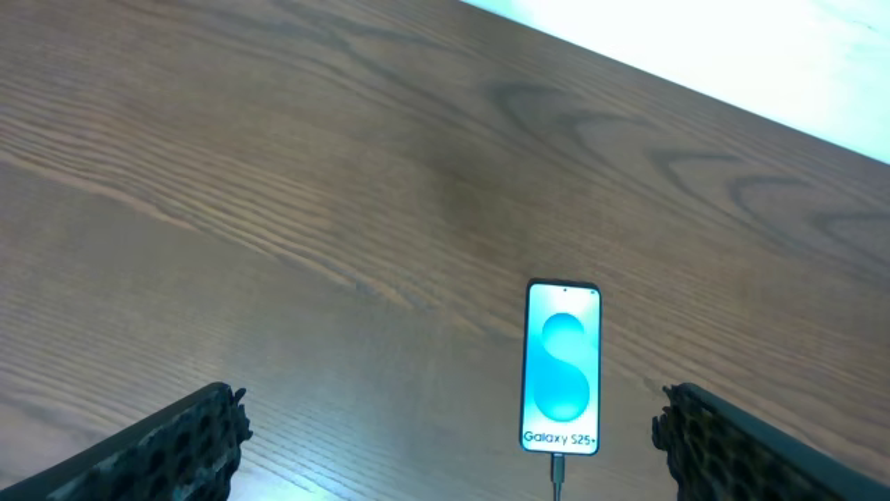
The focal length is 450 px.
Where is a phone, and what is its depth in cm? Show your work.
Position in the image: (563, 304)
Endpoints: (559, 451), (562, 281)
Apparent span = sqrt((562 - 559)^2 + (451 - 281)^2) = 170 px
True span ≈ 15.9 cm
Depth = focal length * true span / apparent span = 450 * 15.9 / 170 = 42.1 cm
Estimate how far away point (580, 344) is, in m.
0.439
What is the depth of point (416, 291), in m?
0.442
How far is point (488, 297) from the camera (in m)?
0.448
